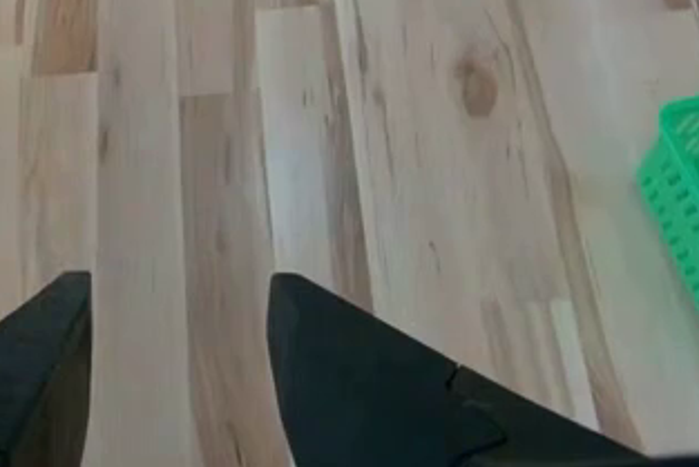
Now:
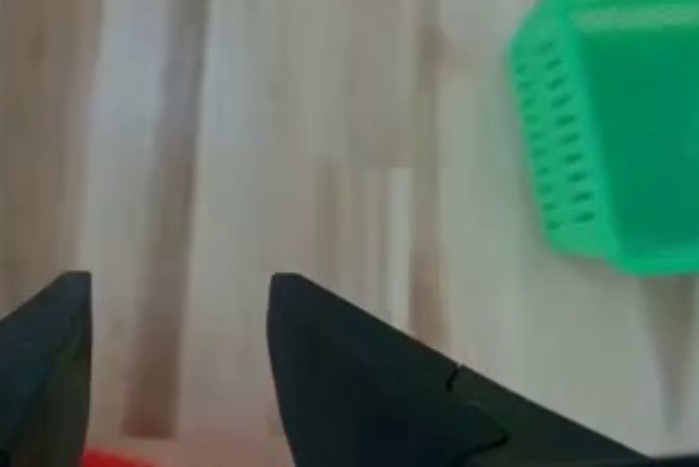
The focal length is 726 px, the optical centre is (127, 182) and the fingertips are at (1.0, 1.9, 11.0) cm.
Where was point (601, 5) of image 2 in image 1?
out of view
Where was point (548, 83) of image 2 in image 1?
[681, 208]
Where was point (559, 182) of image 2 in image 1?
out of view
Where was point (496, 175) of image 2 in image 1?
[655, 296]
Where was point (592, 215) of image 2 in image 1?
out of view
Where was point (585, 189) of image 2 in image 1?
out of view
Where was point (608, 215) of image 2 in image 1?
out of view
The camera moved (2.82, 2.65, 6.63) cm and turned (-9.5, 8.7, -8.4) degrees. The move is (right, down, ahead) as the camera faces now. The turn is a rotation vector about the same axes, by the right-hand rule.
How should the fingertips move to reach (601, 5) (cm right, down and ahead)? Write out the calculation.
Match in image 1: out of view, so can't triangulate
Depth ≈ 28.3 cm
Right of the camera ≈ 18.7 cm
Down from the camera ≈ -7.0 cm
Offset = (right, down, depth) - fingertips = (18.7, -7.0, 28.3) - (1.0, 1.9, 11.0) = (17.7, -8.9, 17.3) cm
Between the fingers? no
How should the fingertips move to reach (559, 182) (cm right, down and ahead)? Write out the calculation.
Match in image 1: out of view, so can't triangulate
Depth ≈ 26.9 cm
Right of the camera ≈ 16.2 cm
Down from the camera ≈ 0.0 cm
Offset = (right, down, depth) - fingertips = (16.2, 0.0, 26.9) - (1.0, 1.9, 11.0) = (15.2, -1.9, 15.9) cm
Between the fingers? no
